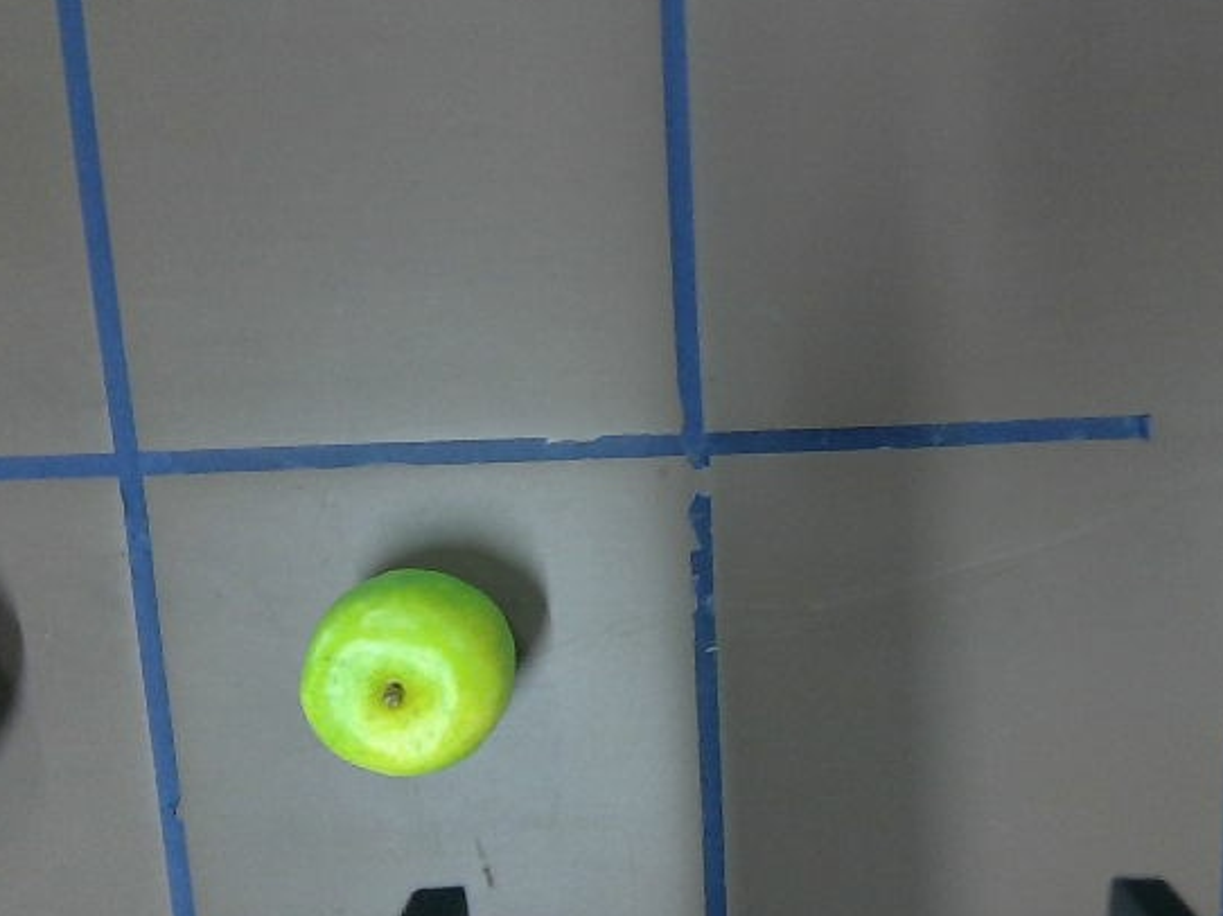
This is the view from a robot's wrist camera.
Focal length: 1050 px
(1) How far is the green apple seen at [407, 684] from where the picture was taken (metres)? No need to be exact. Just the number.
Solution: 0.39
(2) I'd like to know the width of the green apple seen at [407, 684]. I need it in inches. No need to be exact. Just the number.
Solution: 3
